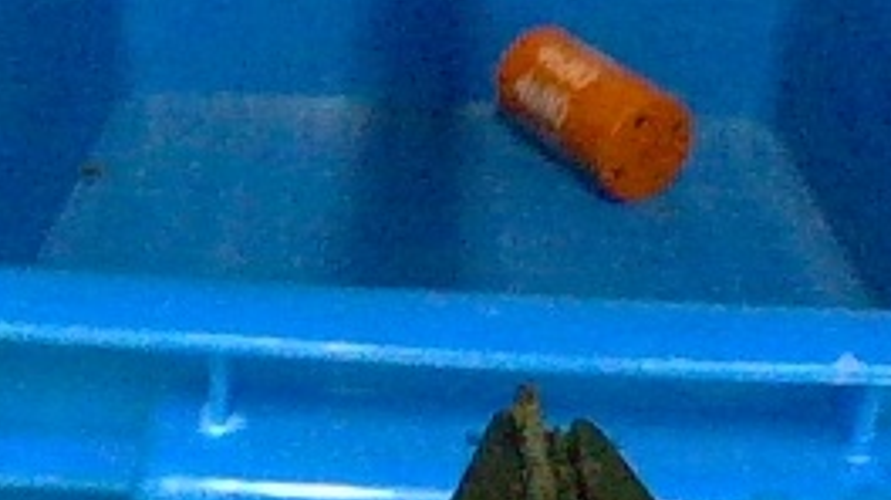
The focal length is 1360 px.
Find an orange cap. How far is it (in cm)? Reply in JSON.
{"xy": [588, 106], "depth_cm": 53.1}
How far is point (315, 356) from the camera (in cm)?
16.7
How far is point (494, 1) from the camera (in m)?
0.58
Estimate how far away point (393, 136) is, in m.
0.58
